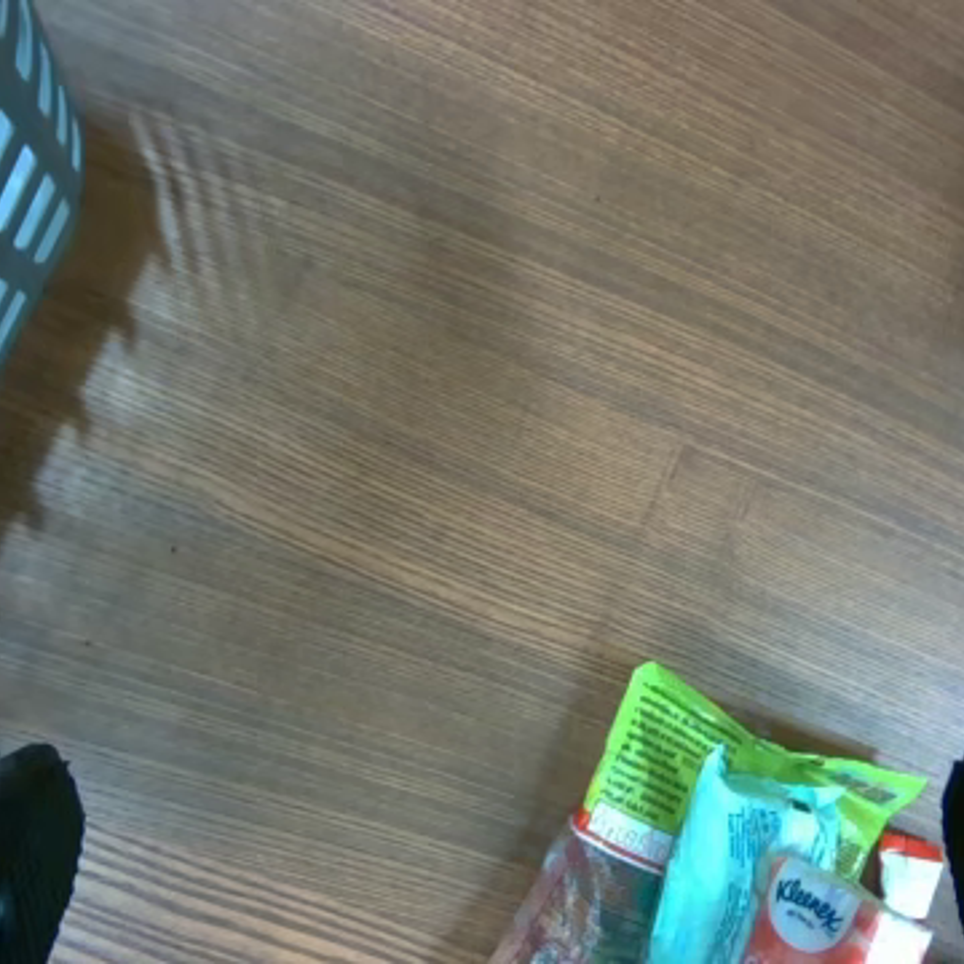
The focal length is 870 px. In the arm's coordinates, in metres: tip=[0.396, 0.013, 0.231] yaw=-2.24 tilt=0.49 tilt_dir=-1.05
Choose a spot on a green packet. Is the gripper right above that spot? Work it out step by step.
Green packet: pixel (670, 727)
Going straight down, the gripper lands at: (387, 569)
Gap right in the image ≈ 0.108 m
Gap up in the image ≈ -0.060 m
Image right, in the arm's axes = (cos(yaw), sin(yaw)) = (cos(-2.24), sin(-2.24)) = (-0.620, -0.784)
Image up, in the arm's axes = (-sin(yaw), cos(yaw)) = (0.784, -0.620)
Move = gap right · image right + gap up · image up = 0.108 · (-0.620, -0.784) + (-0.060) · (0.784, -0.620) = (-0.114, -0.047) m
Goal = tip + move = (0.396, 0.013) + (-0.114, -0.047) = (0.282, -0.034) m
Distance to move = √((-0.114)² + (-0.047)²) = 0.123 m
Lined up (within 0.02 m)? 0.123 ≥ 0.02, so no
